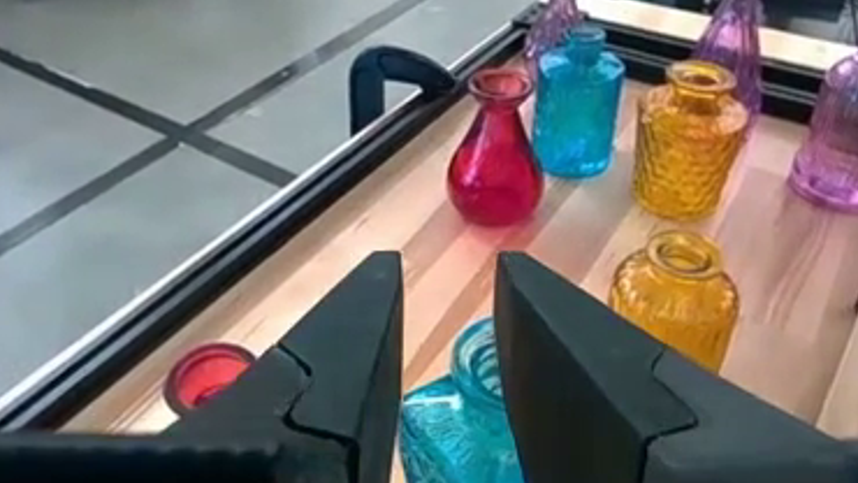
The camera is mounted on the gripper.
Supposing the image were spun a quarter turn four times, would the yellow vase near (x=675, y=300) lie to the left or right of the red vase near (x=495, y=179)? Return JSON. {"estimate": "right"}
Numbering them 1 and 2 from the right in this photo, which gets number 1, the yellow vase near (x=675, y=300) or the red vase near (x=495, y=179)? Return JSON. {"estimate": "the yellow vase"}
